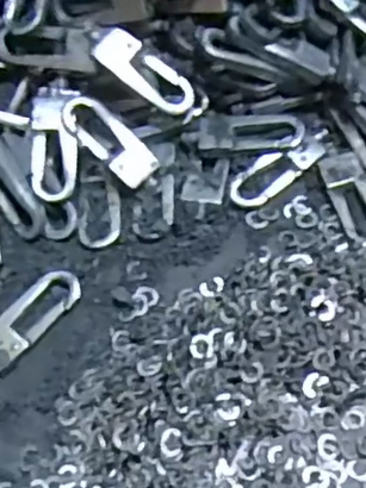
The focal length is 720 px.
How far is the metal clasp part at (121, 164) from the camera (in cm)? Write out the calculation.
Edges: (67, 101), (149, 177)
Physical size ≈ 4.0 cm
Size in pixels = √((149 − 67)² + (177 − 101)²) = 112 px
Depth = focal length × physical size ÷ size in pixels = 720 × 4.0 ÷ 112 = 25.7 cm
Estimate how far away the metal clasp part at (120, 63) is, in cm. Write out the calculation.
Edges: (99, 35), (189, 109)
Physical size ≈ 4.2 cm
Size in pixels = √((189 − 99)² + (109 − 35)²) = 117 px
Depth = focal length × physical size ÷ size in pixels = 720 × 4.2 ÷ 117 = 25.8 cm
